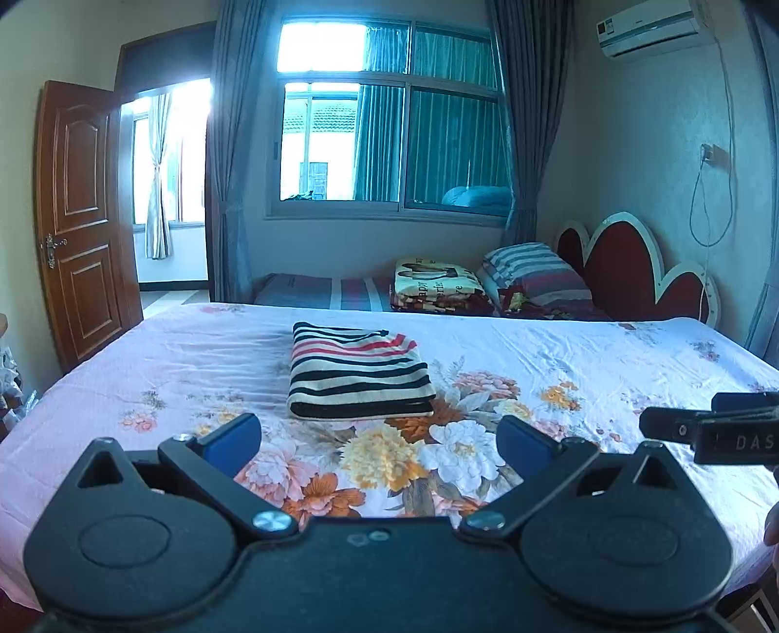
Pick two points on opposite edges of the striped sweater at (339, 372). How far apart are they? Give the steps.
True size ≈ 20.8 cm
Edges: (291, 369), (429, 379)
Apparent size = sqrt((429 - 291)^2 + (379 - 369)^2) = 138 px
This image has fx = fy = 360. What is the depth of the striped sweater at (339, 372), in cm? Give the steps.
Depth = focal length * true size / apparent size = 360 * 20.8 / 138 = 54.3 cm
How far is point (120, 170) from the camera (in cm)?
189.0
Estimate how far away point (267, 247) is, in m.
2.177
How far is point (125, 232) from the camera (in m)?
2.082
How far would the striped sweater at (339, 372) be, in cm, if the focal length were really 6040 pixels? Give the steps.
Depth = focal length * true size / apparent size = 6040 * 20.8 / 138 = 910.4 cm
